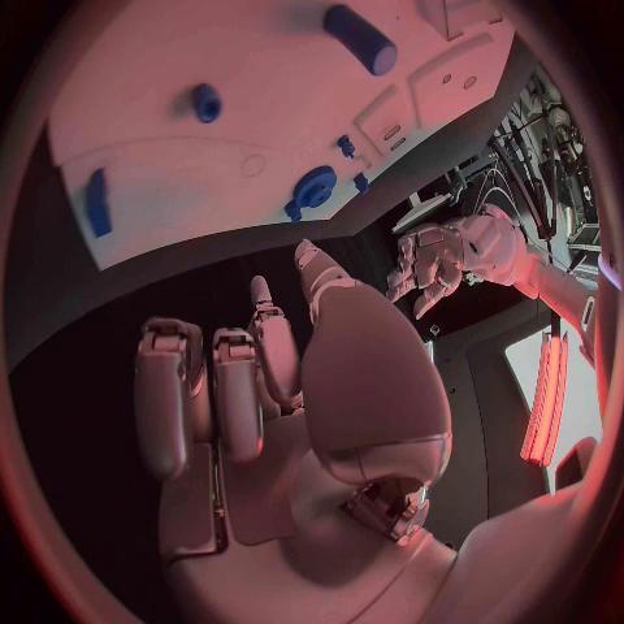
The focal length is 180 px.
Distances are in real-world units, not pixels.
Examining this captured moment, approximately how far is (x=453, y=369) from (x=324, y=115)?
2755mm

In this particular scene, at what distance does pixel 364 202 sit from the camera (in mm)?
406

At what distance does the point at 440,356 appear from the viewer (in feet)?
7.518

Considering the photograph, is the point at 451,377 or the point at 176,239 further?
the point at 451,377

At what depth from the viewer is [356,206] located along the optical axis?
406 millimetres

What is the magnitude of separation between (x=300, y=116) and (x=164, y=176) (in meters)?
0.111

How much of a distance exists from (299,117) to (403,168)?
303mm

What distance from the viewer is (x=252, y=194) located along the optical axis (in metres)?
0.173

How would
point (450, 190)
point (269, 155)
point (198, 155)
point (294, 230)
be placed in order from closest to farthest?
point (198, 155) → point (269, 155) → point (294, 230) → point (450, 190)

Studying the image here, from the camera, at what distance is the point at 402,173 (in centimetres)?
31.8

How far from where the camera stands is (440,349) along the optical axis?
245.8 centimetres

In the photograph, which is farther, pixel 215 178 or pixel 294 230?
pixel 294 230

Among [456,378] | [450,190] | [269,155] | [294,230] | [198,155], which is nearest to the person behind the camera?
[198,155]

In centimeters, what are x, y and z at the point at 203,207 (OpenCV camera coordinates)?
(-10.2, -8.3, 14.5)

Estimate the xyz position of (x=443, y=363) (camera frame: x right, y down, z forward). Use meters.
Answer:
(2.048, 0.619, 2.116)

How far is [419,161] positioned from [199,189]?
41.5 cm

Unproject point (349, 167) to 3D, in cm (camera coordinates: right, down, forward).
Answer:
(6.0, -16.5, 21.5)

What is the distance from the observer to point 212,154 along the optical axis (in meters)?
0.100

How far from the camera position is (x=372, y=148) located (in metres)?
0.189

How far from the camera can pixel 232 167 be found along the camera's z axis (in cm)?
12.3

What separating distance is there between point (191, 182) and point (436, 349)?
11.175 ft

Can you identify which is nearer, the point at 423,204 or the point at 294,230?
the point at 294,230

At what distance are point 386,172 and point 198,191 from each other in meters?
0.326
